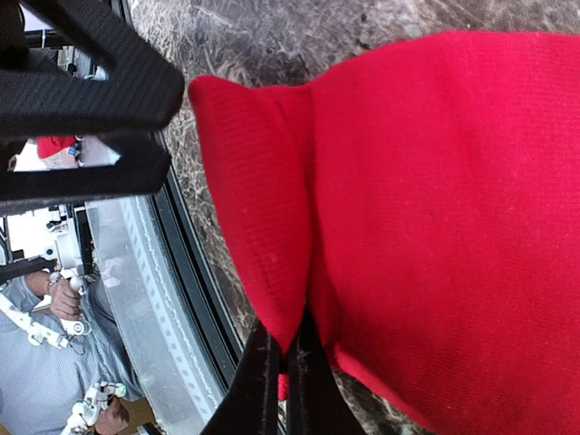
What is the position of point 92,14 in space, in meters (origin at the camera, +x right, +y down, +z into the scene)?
(-0.042, -0.045, 0.050)

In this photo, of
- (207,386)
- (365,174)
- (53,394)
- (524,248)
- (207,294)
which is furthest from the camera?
(53,394)

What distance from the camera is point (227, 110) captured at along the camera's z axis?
64 millimetres

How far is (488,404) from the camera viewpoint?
0.044m

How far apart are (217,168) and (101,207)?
36.3cm

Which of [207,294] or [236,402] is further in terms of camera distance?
[207,294]

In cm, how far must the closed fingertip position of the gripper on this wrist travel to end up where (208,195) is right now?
6.7

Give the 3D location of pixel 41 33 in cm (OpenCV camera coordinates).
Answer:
(-49.2, -37.8, 42.7)

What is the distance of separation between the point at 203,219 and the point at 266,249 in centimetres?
7.4

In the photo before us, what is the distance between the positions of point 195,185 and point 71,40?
8.7cm

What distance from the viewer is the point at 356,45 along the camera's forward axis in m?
0.061

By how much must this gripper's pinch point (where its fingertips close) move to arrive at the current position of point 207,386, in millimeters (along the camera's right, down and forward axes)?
(-47, 75, 91)

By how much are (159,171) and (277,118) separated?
0.042 m

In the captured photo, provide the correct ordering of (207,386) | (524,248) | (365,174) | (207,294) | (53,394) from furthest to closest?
(53,394) → (207,386) → (207,294) → (365,174) → (524,248)

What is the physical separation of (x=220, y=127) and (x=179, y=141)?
8.5 centimetres

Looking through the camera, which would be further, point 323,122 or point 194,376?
point 194,376

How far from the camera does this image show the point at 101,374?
2.392ft

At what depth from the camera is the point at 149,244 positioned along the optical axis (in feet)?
0.643

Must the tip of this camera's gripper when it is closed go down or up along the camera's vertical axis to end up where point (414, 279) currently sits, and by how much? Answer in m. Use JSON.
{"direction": "up", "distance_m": 0.018}

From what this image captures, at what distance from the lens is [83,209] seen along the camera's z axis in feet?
1.914

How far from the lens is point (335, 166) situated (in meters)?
0.065

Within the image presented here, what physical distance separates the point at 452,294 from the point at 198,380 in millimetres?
186

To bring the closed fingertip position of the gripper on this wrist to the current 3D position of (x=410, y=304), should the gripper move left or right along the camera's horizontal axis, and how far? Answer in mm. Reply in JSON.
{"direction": "right", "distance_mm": 25}

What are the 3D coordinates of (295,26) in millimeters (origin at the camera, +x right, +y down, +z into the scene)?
(4, -52, 73)

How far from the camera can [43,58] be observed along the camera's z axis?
0.074 metres

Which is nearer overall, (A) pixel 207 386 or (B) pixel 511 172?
(B) pixel 511 172

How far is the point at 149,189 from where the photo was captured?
0.283ft
